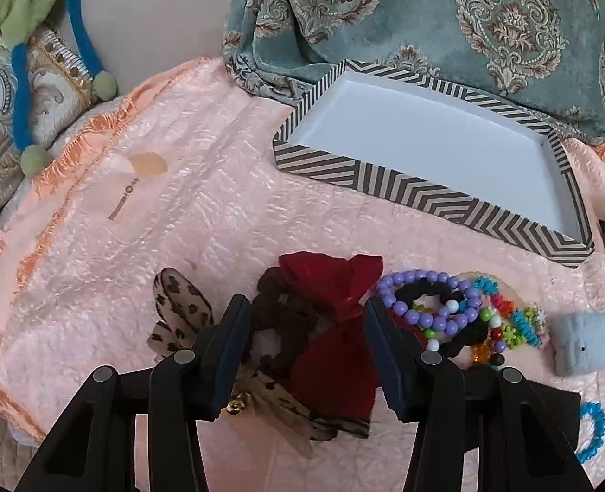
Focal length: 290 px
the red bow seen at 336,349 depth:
14 centimetres
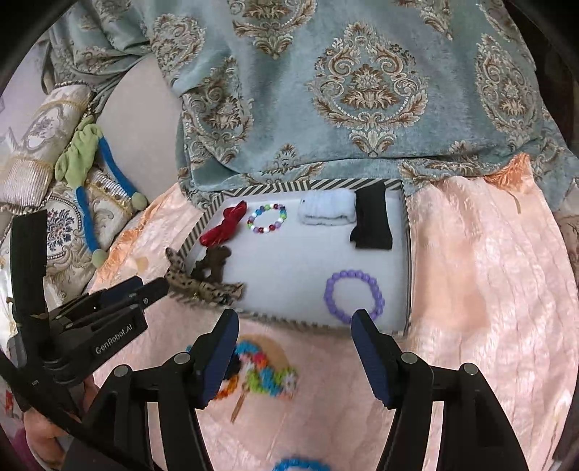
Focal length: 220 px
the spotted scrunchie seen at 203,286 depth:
29 centimetres
